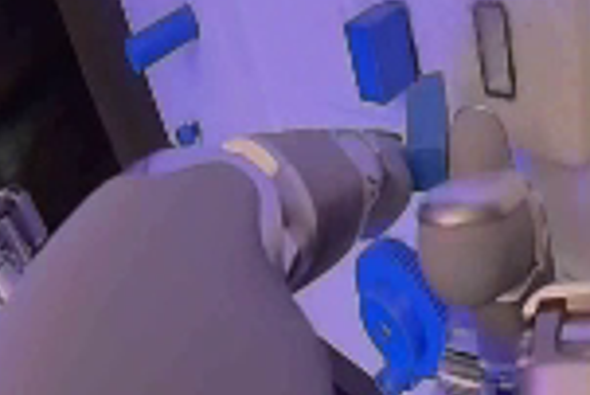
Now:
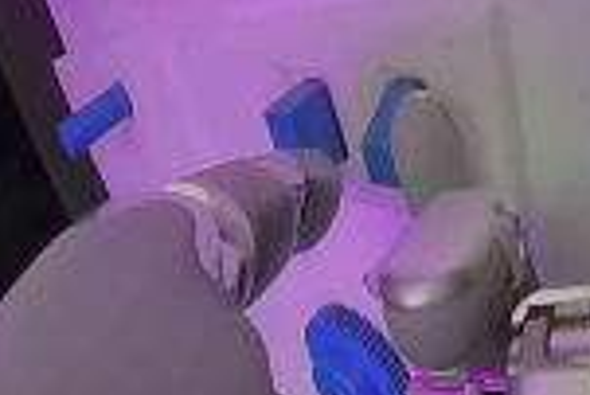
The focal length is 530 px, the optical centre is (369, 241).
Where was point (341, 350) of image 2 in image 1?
[391, 280]
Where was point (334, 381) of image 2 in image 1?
[380, 312]
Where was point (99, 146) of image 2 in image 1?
[159, 68]
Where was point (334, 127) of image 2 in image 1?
[409, 47]
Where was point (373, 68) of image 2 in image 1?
out of view
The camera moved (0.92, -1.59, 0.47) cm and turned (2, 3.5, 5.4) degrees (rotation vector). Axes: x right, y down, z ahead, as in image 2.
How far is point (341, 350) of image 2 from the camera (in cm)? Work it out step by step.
Same point in image 1: (391, 280)
Lens distortion: too large to triangulate
Estimated depth: about 22.5 cm
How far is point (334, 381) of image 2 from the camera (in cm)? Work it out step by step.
Same point in image 1: (380, 312)
Lens distortion: too large to triangulate
Estimated depth: about 23.7 cm
